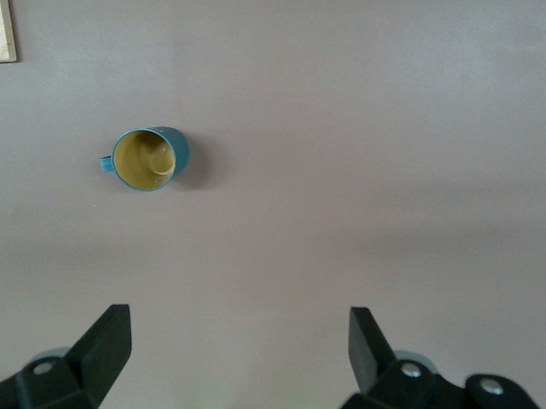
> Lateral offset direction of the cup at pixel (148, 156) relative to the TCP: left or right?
Left
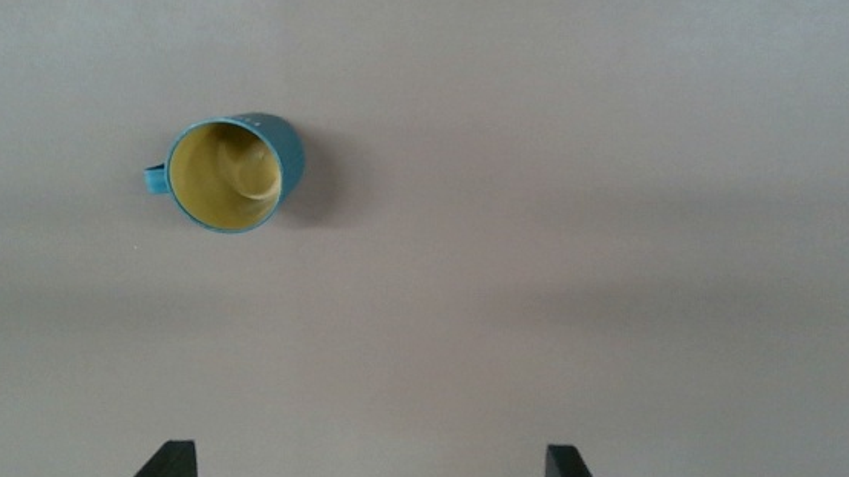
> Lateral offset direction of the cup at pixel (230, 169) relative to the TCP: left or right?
Left
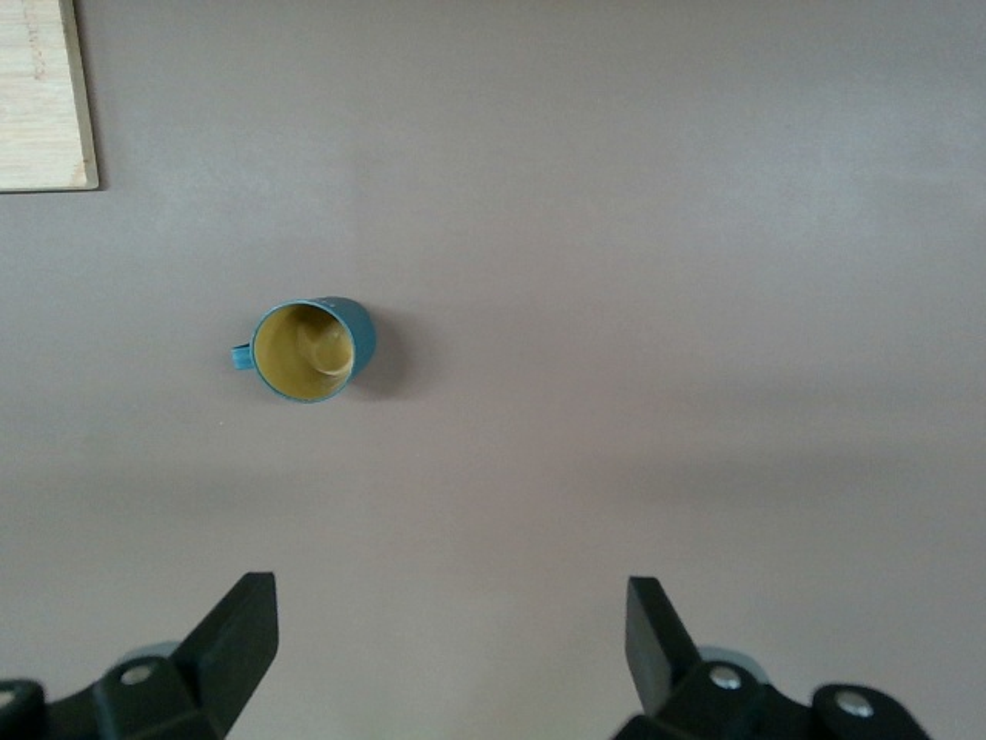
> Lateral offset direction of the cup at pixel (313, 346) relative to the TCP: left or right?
Left
